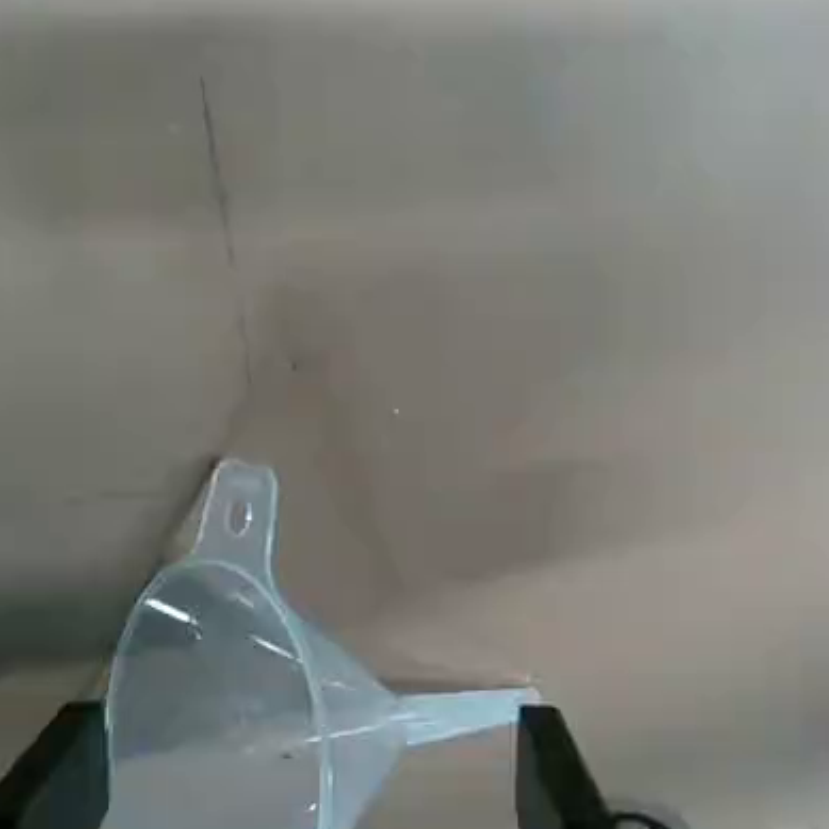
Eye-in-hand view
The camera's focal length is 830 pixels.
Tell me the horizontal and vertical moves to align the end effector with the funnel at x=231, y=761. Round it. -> 0.03m to the left, 0.03m down
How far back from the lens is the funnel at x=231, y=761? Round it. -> roughly 0.21m
